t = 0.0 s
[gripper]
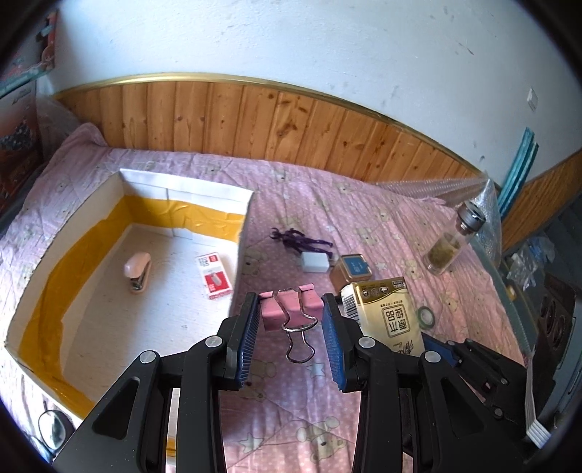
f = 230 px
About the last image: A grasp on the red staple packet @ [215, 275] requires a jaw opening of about 3.3 cm.
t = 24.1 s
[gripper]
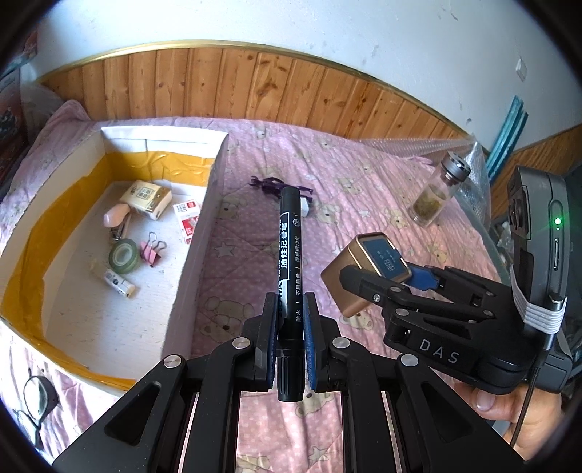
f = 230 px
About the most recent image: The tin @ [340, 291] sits 17.1 cm from the camera.
